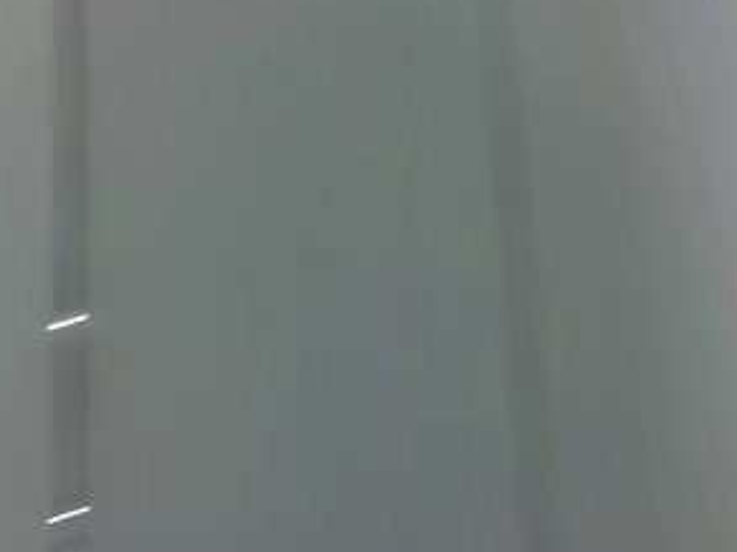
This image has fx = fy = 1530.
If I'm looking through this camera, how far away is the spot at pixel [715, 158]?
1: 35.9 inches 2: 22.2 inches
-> 2: 22.2 inches
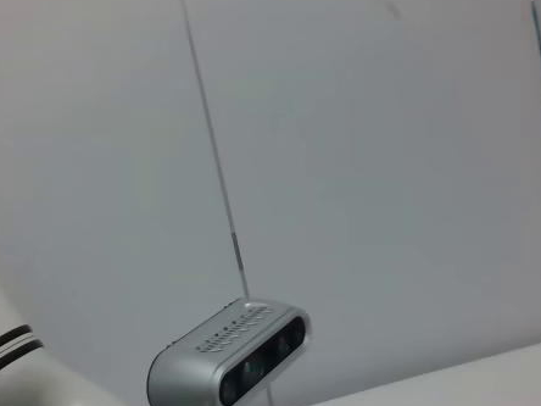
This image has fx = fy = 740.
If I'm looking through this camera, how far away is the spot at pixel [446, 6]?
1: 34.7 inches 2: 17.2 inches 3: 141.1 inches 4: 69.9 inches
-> 1: 34.7 inches
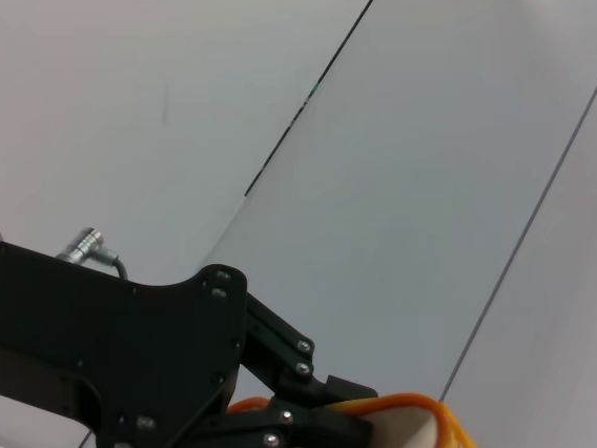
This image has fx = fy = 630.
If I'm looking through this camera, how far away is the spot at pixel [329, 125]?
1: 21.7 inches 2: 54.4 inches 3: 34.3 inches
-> 3: 34.3 inches
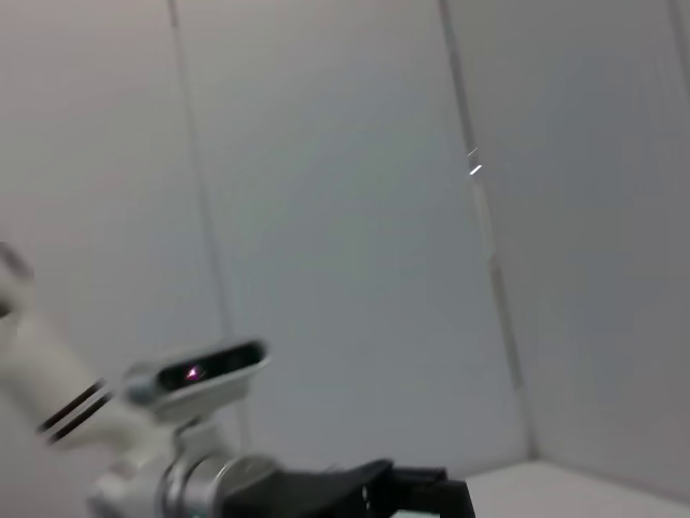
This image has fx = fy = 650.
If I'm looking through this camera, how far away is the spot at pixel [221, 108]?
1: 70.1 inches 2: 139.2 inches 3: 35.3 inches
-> 3: 35.3 inches
